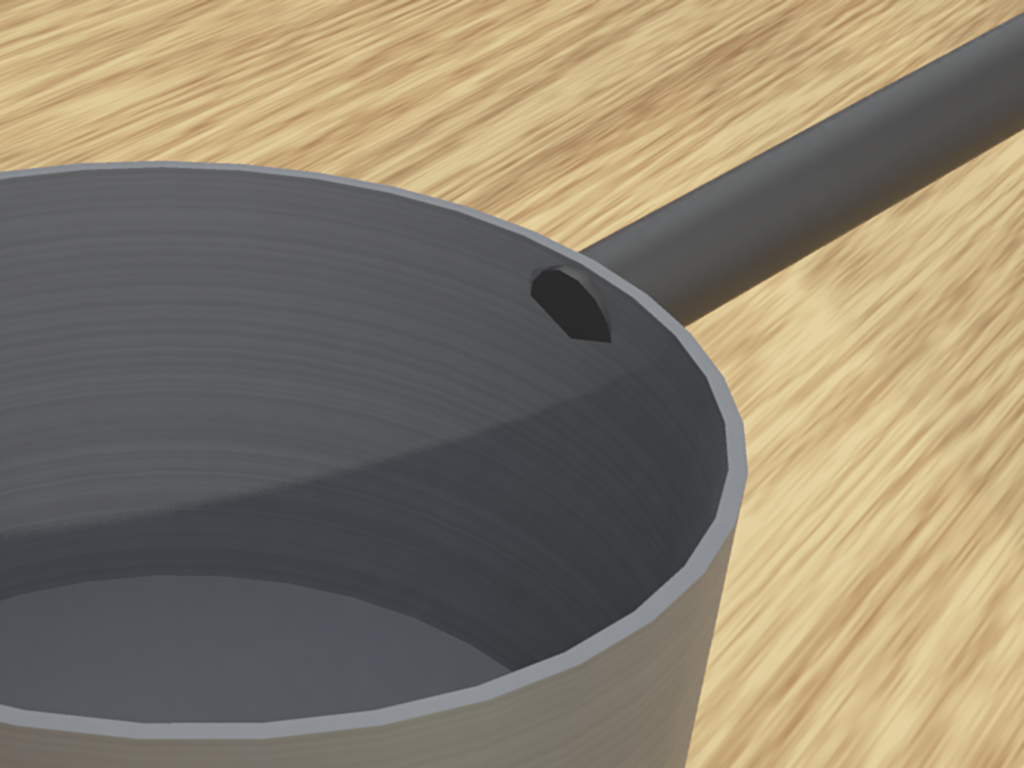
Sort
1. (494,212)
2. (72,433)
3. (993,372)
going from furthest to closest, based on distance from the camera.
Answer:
(494,212)
(993,372)
(72,433)

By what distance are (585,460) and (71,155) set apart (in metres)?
0.286

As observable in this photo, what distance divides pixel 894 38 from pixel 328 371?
42.8 cm

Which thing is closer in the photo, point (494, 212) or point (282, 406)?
point (282, 406)

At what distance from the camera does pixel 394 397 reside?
1.370ft

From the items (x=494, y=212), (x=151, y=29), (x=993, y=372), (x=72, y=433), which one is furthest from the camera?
(x=151, y=29)

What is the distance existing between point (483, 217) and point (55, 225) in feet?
0.261

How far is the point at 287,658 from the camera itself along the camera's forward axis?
1.383 feet

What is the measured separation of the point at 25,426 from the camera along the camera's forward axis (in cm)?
41.4

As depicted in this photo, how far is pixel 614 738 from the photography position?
29.5 cm

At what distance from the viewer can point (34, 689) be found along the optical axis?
405mm

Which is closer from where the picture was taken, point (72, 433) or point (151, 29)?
point (72, 433)

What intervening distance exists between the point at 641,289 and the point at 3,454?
0.424 ft

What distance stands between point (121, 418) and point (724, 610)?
135mm

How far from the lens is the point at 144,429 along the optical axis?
0.424 metres

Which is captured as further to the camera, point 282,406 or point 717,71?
point 717,71

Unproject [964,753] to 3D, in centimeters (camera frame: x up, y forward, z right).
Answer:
(-7.3, 42.3, 9.0)

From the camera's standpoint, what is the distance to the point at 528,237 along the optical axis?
38.8 cm

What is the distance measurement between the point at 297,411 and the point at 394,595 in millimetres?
44

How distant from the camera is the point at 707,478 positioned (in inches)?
13.61

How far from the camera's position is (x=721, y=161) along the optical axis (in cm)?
67.2

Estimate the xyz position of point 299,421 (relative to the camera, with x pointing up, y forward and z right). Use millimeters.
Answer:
(-7, 426, -42)

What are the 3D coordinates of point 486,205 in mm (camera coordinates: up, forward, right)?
(52, 625, -7)
